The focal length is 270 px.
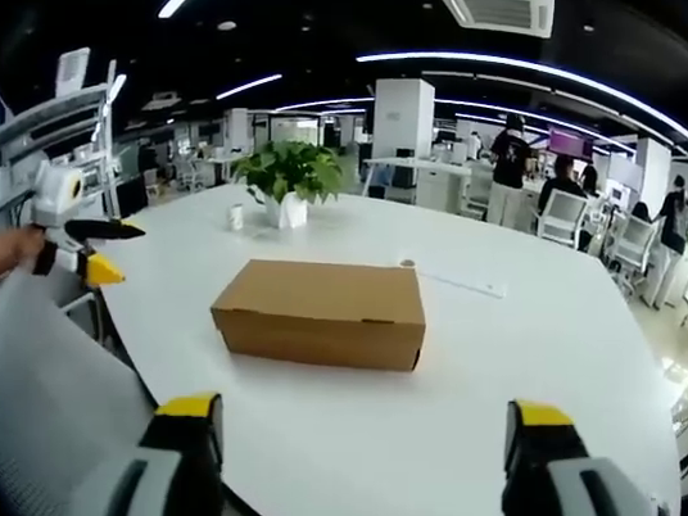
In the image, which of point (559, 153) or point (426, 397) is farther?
point (559, 153)

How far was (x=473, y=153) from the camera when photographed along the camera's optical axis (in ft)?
17.356

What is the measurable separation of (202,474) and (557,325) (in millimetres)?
612

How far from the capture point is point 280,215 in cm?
88.2

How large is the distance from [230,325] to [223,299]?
0.038 metres

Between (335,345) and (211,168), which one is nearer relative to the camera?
(335,345)

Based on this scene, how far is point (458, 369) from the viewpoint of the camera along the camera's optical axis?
1.154 feet

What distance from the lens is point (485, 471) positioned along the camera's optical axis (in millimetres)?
199

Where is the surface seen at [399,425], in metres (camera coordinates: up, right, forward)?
(-0.201, 0.064, 0.275)

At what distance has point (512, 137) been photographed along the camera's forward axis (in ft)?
7.267

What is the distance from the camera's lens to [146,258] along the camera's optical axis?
71.2cm

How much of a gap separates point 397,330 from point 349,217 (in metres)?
0.742

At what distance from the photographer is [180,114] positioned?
5.079m

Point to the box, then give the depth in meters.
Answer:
[320,312], 0.340 meters

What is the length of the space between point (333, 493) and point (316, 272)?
12.68 inches

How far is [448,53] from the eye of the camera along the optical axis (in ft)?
9.830

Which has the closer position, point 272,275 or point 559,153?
point 272,275

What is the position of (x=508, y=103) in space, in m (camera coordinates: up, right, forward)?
(3.775, 3.790, 4.766)
